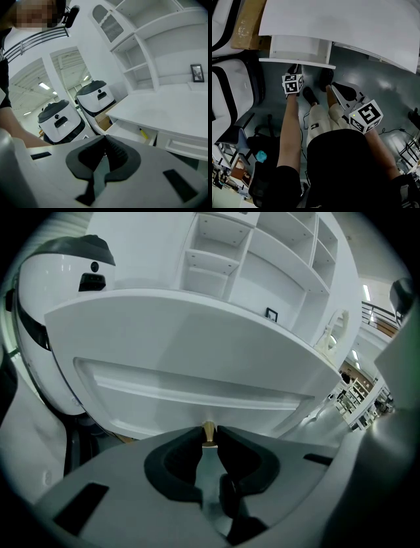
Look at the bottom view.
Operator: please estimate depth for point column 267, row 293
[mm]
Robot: About 575 millimetres from the camera.
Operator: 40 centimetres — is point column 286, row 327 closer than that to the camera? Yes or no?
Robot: no
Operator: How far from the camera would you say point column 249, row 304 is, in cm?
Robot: Roughly 63.0 centimetres.
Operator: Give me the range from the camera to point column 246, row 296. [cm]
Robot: Around 59.3 centimetres.
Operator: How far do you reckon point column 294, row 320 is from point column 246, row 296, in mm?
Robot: I get 546 millimetres.
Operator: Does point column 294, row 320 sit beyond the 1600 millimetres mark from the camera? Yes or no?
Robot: no
